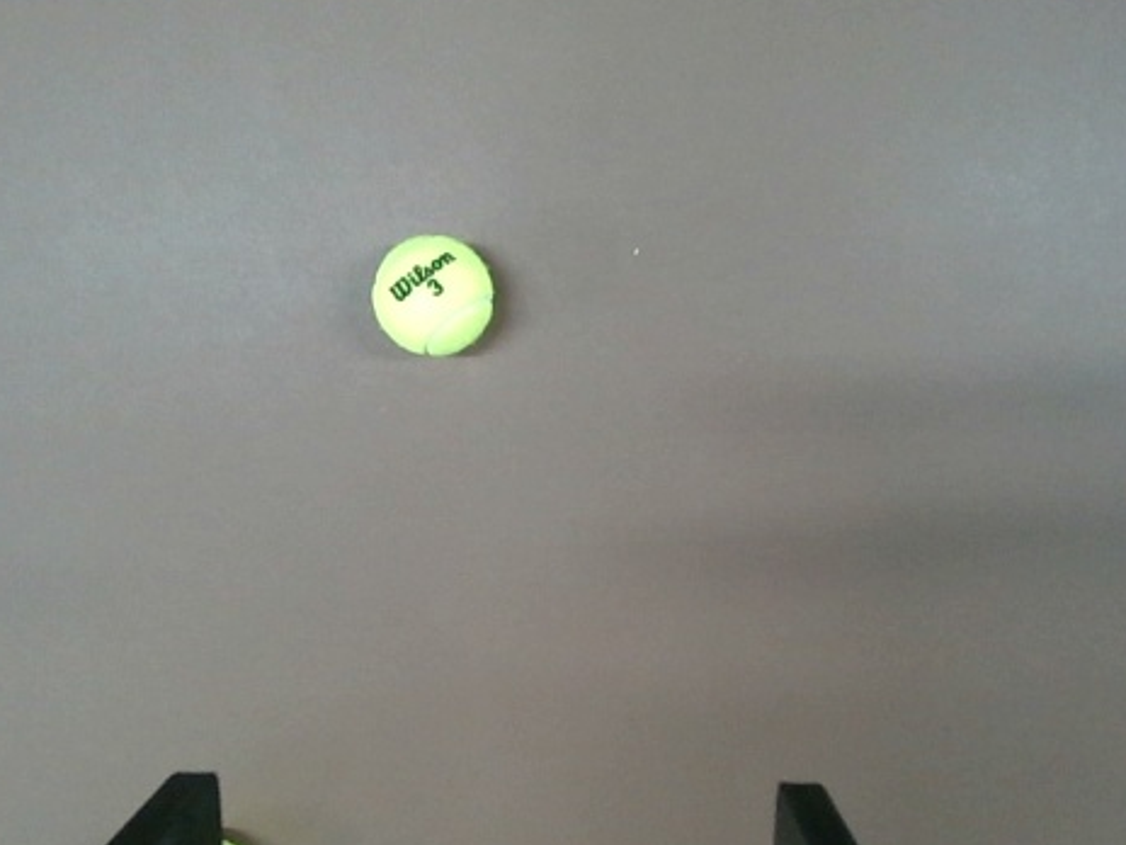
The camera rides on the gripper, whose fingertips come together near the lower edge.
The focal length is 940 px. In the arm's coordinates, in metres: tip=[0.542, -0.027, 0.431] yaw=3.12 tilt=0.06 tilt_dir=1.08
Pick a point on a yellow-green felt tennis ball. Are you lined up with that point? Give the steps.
Yellow-green felt tennis ball: pixel (435, 280)
Going straight down, the gripper lands at: (561, 479)
Gap right in the image: about -0.065 m
Gap up in the image: about 0.122 m
Image right, in the arm's axes = (cos(yaw), sin(yaw)) = (cos(3.12), sin(3.12)) = (-1.000, 0.022)
Image up, in the arm's axes = (-sin(yaw), cos(yaw)) = (-0.022, -1.000)
Move = gap right * image right + gap up * image up = -0.065 * (-1.000, 0.022) + 0.122 * (-0.022, -1.000) = (0.062, -0.123) m
Goal = tip + move = (0.542, -0.027) + (0.062, -0.123) = (0.604, -0.150) m
Length of the move = sqrt(0.062^2 + (-0.123)^2) = 0.138 m
Lined up (within 0.02 m)? 0.138 >= 0.02, so no
